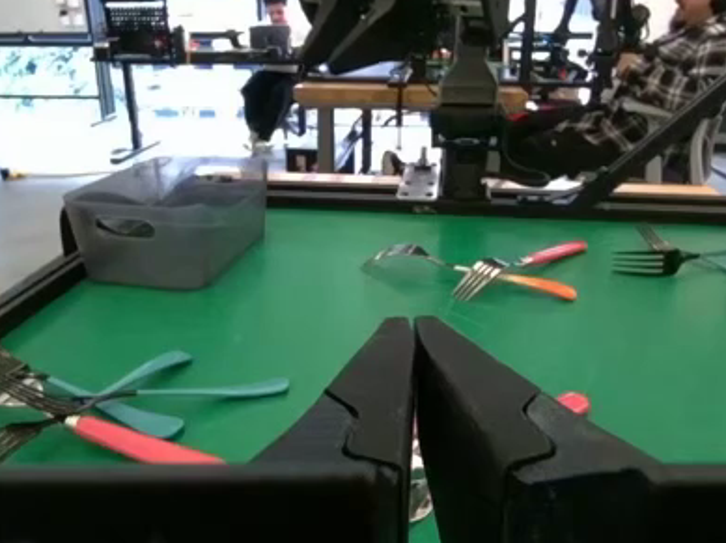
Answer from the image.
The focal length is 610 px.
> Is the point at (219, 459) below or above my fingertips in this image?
below
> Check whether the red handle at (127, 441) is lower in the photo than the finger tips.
yes
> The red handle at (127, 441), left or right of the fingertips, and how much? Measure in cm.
13.8 cm to the left
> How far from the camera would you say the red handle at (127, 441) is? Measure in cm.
approx. 33.8 cm
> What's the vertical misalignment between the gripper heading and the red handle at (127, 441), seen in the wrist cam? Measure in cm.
16.7 cm down
